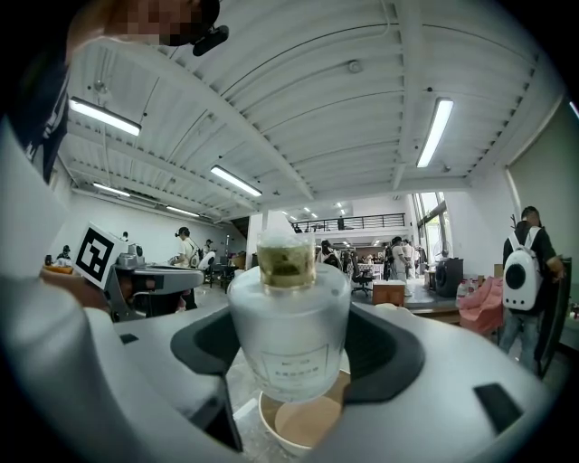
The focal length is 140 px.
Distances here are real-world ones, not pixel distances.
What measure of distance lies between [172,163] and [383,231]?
26.287ft

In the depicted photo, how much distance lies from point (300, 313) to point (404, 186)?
360.0 cm

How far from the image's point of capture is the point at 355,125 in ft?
4.724

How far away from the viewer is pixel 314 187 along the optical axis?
3.256m

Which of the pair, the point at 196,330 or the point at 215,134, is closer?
the point at 196,330

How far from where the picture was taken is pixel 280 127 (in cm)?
159.8

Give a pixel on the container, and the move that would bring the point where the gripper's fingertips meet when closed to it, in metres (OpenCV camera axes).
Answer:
(288, 326), offset (0.005, -0.001, -0.039)

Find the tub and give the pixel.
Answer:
(298, 428)

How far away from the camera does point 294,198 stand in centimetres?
375.4

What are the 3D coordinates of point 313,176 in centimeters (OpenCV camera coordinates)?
(46.3, -122.0, 279.1)

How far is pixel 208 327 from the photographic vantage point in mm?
77

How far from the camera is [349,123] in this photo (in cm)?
142.7

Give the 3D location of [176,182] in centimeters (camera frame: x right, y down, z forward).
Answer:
(-298.7, -133.2, 280.3)

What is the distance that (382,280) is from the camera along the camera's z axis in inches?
98.03

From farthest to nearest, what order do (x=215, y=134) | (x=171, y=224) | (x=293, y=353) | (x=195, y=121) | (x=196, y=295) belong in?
1. (x=171, y=224)
2. (x=196, y=295)
3. (x=215, y=134)
4. (x=195, y=121)
5. (x=293, y=353)

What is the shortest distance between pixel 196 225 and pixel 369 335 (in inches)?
246.86

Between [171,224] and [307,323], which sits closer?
[307,323]

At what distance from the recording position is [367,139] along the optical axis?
5.399ft

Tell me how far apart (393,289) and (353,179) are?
2.399m
